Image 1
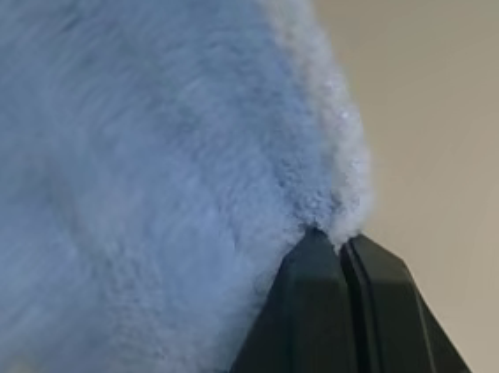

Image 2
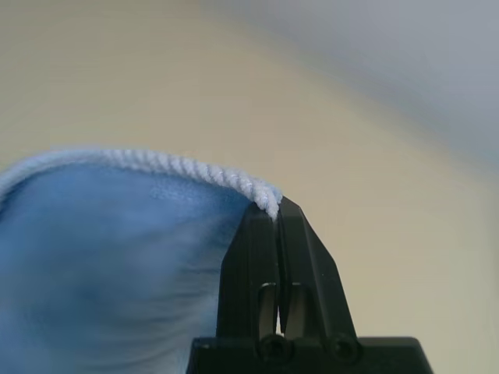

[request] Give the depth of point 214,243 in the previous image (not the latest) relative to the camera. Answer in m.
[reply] 0.115
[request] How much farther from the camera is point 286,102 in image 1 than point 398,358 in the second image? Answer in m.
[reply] 0.054
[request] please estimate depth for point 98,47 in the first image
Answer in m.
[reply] 0.117
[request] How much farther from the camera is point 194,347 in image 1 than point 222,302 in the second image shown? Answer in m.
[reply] 0.039
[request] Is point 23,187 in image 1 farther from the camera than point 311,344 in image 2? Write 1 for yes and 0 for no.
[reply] 1
